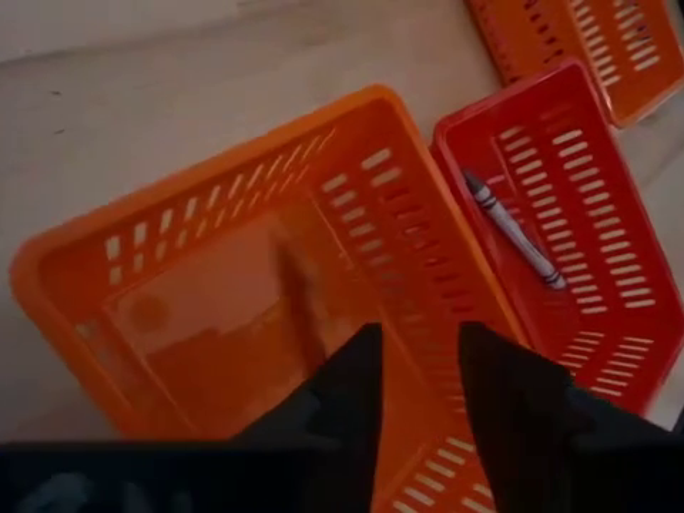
Is the small orange slotted plastic basket located at <148, 291> on the gripper's right or left side?
=> left
Is the grey-white crayon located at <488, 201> leftward or rightward of the gripper?
=> right
Teleop check — nudging the hand 6.7 centimeters forward, would it still be short of the small orange slotted plastic basket located at <148, 291>? Write 1 for yes and 0 for no.
=> 0
remaining end effector advance to the grey-white crayon?
=> 13.4 centimeters
